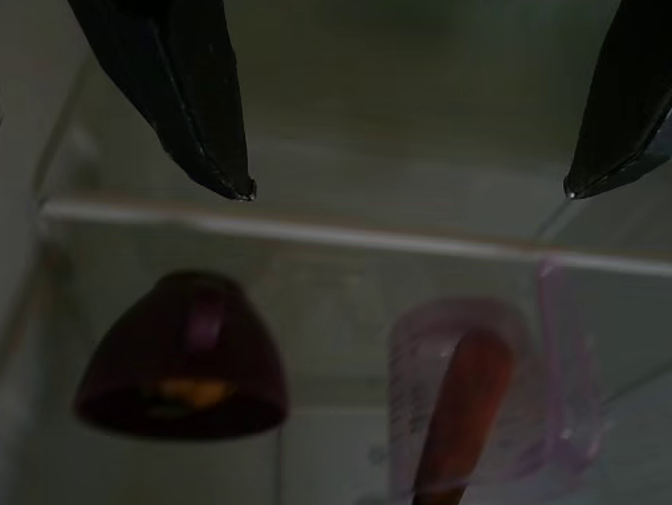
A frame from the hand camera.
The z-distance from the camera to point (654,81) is seventy-five millimetres.
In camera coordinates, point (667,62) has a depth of seventy-one millimetres.
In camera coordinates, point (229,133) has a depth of ninety-four millimetres.
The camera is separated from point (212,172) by ninety-four millimetres.
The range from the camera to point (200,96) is eighty millimetres.
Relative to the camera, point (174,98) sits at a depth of seventy-six millimetres.
